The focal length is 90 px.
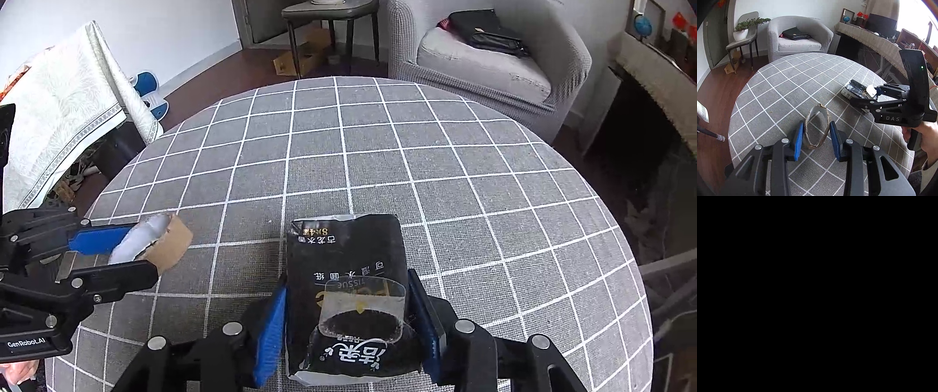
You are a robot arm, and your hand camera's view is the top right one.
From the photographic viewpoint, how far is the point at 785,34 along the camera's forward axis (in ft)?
2.983

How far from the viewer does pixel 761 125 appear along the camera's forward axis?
116 mm

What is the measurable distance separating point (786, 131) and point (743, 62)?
5.353 ft

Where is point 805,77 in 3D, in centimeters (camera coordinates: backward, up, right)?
(-20.5, 5.2, -2.5)

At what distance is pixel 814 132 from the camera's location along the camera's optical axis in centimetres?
12.9

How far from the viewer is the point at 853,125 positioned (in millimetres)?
147

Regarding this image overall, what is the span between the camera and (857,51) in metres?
1.400

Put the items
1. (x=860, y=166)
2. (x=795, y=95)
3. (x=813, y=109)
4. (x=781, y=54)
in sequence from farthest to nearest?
(x=781, y=54), (x=795, y=95), (x=813, y=109), (x=860, y=166)

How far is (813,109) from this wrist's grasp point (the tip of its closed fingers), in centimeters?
2.3

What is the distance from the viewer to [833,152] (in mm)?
113

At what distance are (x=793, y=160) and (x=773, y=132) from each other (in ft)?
0.217

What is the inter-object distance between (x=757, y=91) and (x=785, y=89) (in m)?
0.057

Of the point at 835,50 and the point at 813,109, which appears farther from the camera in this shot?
the point at 835,50

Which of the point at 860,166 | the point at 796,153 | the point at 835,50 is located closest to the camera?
the point at 860,166

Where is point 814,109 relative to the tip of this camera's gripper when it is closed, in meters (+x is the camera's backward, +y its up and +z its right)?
(-0.011, 0.020, -0.004)

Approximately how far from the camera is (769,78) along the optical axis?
179 mm

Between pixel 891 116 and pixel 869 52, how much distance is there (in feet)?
5.200

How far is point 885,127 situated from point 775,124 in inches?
8.50

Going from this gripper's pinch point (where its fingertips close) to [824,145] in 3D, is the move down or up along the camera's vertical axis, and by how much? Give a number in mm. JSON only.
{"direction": "down", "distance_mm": 29}

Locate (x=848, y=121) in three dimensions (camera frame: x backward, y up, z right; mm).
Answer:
(-151, -37, 55)

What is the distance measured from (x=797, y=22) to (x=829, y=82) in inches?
52.04

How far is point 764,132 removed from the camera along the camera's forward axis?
111 millimetres

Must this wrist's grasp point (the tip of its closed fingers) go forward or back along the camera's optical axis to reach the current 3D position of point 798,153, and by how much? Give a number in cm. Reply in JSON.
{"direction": "back", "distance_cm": 5.8}

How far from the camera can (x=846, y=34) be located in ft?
3.471

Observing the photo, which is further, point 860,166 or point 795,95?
point 795,95

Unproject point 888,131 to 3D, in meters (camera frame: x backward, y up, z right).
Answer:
(-0.149, -0.069, 0.156)

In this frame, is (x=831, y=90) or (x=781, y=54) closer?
(x=831, y=90)
